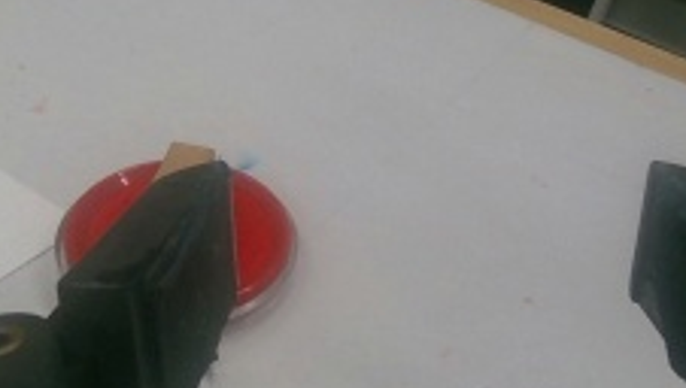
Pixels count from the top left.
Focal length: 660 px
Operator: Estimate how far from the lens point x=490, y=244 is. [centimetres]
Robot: From the lens, point x=490, y=244 is about 27 centimetres away.
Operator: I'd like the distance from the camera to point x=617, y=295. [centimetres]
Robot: Point x=617, y=295 appears at a camera distance of 26 centimetres.
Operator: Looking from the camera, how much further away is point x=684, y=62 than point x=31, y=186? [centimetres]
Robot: Seen from the camera, point x=684, y=62 lies further off than point x=31, y=186 by about 25 centimetres.
